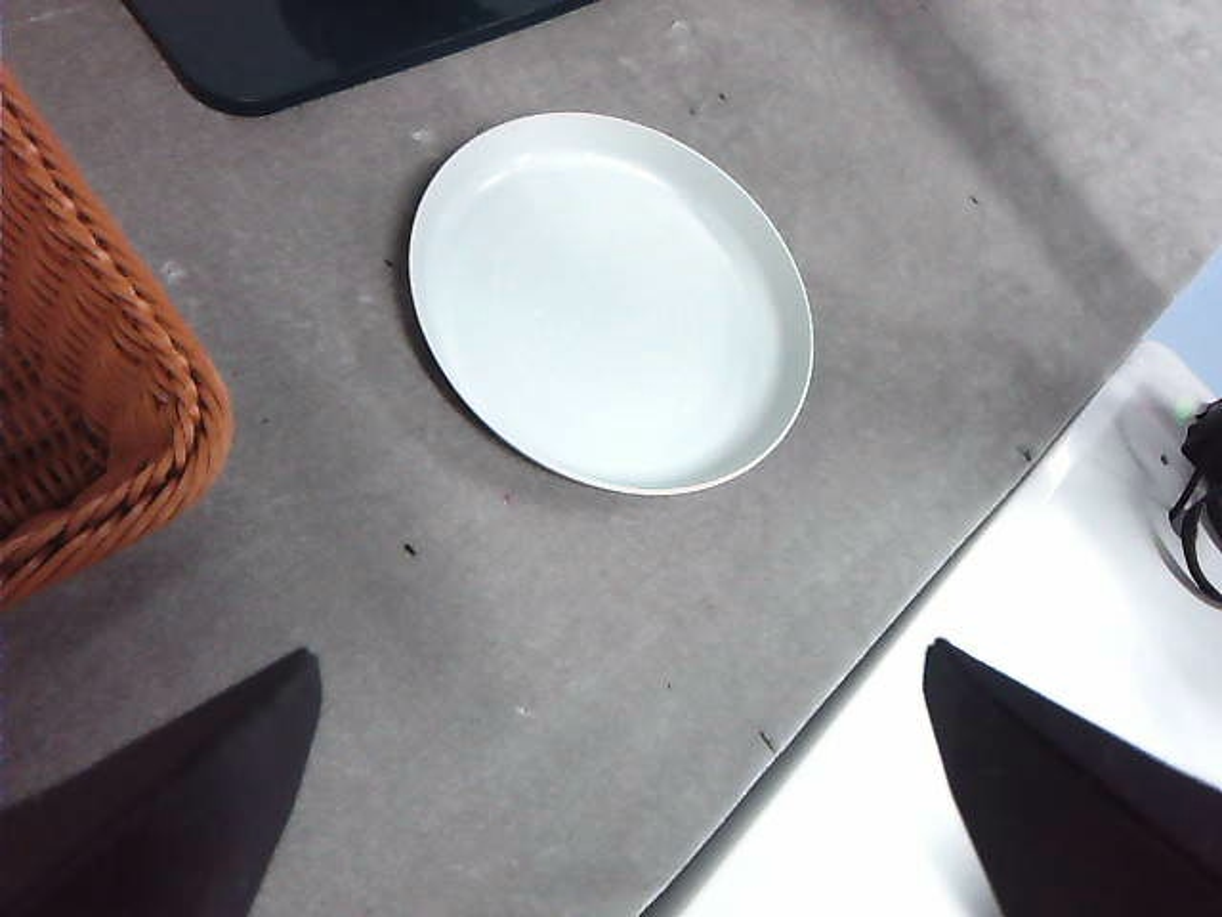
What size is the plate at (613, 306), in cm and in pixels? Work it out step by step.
True span ≈ 18.8 cm
Edge pixels: (437, 173), (785, 435)
Apparent span = √((785 − 437)² + (435 − 173)²) = 436 px
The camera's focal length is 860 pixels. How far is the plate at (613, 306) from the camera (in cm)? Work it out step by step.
Distance = focal length × true span / apparent span = 860 × 18.8 / 436 = 37.1 cm
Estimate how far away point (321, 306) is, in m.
0.345
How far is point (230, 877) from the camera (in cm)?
10.0
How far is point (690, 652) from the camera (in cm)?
35.1
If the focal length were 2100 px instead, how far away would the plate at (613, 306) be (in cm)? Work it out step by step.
Distance = focal length × true span / apparent span = 2100 × 18.8 / 436 = 90.6 cm
